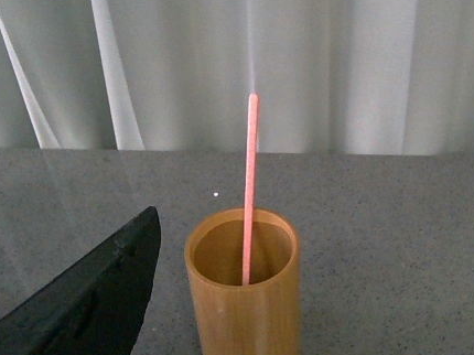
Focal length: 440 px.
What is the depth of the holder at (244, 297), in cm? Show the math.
True size ≈ 7.5 cm
Edges: (191, 294), (298, 294)
Apparent size = 298 − 191 = 107 px
Distance = focal length × true size / apparent size = 440 × 7.5 / 107 = 30.8 cm
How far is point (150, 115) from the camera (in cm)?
62.2
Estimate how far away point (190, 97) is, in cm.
63.3
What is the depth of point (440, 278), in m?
0.442
